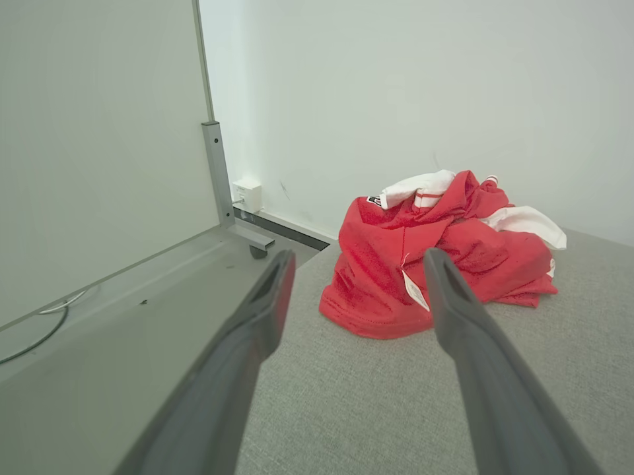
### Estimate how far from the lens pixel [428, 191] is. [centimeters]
32.8cm

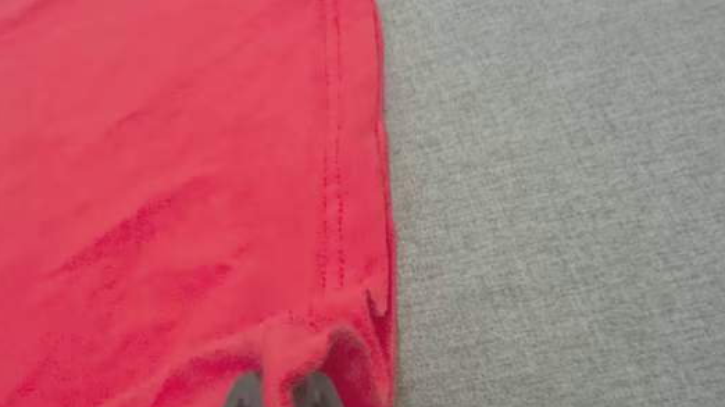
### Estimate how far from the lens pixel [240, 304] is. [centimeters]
17.4cm

